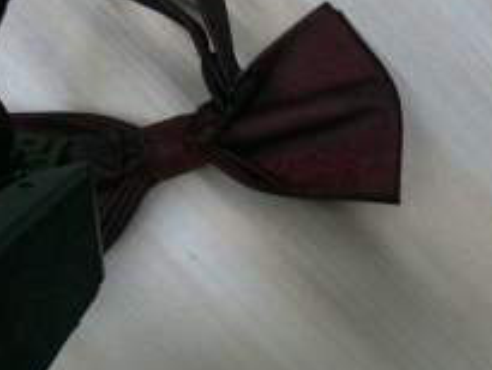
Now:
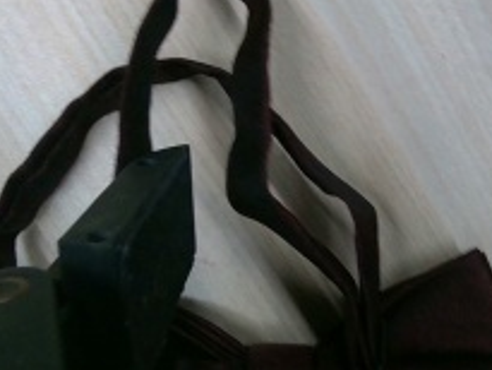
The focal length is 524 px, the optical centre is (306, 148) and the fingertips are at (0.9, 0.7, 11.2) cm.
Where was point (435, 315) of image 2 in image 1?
[297, 65]
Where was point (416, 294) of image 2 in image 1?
[279, 54]
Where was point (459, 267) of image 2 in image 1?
[313, 22]
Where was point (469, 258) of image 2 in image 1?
[321, 12]
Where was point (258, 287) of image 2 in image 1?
[149, 85]
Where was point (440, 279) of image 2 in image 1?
[297, 37]
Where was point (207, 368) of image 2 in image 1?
[106, 144]
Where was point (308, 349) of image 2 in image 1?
[189, 115]
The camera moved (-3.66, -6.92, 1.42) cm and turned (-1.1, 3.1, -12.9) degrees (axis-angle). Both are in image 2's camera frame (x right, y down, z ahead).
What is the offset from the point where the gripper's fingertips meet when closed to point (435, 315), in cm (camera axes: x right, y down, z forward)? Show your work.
Match in image 1: (297, 65)
Lens distortion: small
Without the rotation = (297, 65) rotated by (1.1, -3.1, 12.9) degrees = (289, 52)
Disparity in y = 52 − 315 = -263 px
Pixels from centre = 52 − 148 = -96 px
Depth = (focal length × move down − pixels from centre × move ahead) / disparity = (524 × (-6.92) − (-96) × 1.42) / (-263) = (-3626.08 − (-136.32)) / (-263) = -3489.76 / (-263) = 13.3 cm
Right of the camera = (x − centre x) × depth / focal length = (435 − 306) × 13.3 / 524 = 3.3 cm
Down from the camera = (y − centre y) × depth / focal length = (315 − 148) × 13.3 / 524 = 4.2 cm
From the fingertips = (right, down, depth) − fingertips = (3.3, 4.2, 13.3) − (0.9, 0.7, 11.2) = (2.4, 3.5, 2.1) cm
Would closing now pinch that exact spot? no
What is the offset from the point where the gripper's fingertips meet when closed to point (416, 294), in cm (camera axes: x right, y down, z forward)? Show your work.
Match in image 1: (279, 54)
Lens distortion: small
Without the rotation = (279, 54) rotated by (1.1, -3.1, 12.9) degrees = (274, 36)
Disparity in y = 36 − 294 = -258 px
Pixels from centre = 36 − 148 = -112 px
Depth = (focal length × move down − pixels from centre × move ahead) / disparity = (524 × (-6.92) − (-112) × 1.42) / (-258) = (-3626.08 − (-159.04)) / (-258) = -3467.04 / (-258) = 13.4 cm
Right of the camera = (x − centre x) × depth / focal length = (416 − 306) × 13.4 / 524 = 2.8 cm
Down from the camera = (y − centre y) × depth / focal length = (294 − 148) × 13.4 / 524 = 3.7 cm
From the fingertips = (right, down, depth) − fingertips = (2.8, 3.7, 13.4) − (0.9, 0.7, 11.2) = (1.9, 3.0, 2.2) cm
Would closing now pinch that exact spot? no
